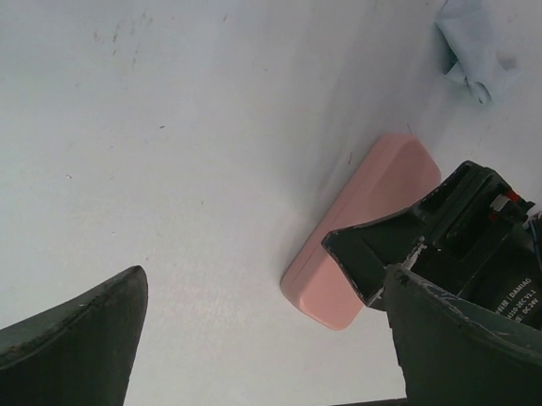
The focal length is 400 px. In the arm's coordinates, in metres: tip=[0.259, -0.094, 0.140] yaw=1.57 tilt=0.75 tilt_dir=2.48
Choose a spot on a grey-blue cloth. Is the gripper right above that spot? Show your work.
Grey-blue cloth: at (484, 69)
Where the gripper would land: (164, 199)
Error right in the image ≈ 0.275 m
Error up in the image ≈ 0.084 m
Image right, in the arm's axes = (cos(yaw), sin(yaw)) = (cos(1.57), sin(1.57)) = (0.001, 1.000)
Image up, in the arm's axes = (-sin(yaw), cos(yaw)) = (-1.000, 0.001)
Move = error right × image right + error up × image up = 0.275 × (0.001, 1.000) + 0.084 × (-1.000, 0.001) = (-0.084, 0.275) m
Target = tip + move = (0.259, -0.094) + (-0.084, 0.275) = (0.175, 0.181) m
Distance to move = √((-0.084)² + 0.275²) = 0.288 m
Lined up (within 0.02 m)? 0.288 ≥ 0.02, so no
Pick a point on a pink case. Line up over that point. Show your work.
Pink case: at (395, 177)
Where the gripper would land: (164, 199)
Error right in the image ≈ 0.171 m
Error up in the image ≈ 0.002 m
Image right, in the arm's axes = (cos(yaw), sin(yaw)) = (cos(1.57), sin(1.57)) = (0.001, 1.000)
Image up, in the arm's axes = (-sin(yaw), cos(yaw)) = (-1.000, 0.001)
Move = error right × image right + error up × image up = 0.171 × (0.001, 1.000) + 0.002 × (-1.000, 0.001) = (-0.002, 0.171) m
Target = tip + move = (0.259, -0.094) + (-0.002, 0.171) = (0.257, 0.077) m
Distance to move = √((-0.002)² + 0.171²) = 0.171 m
Lined up before moving (within 0.02 m)? 0.171 ≥ 0.02, so no
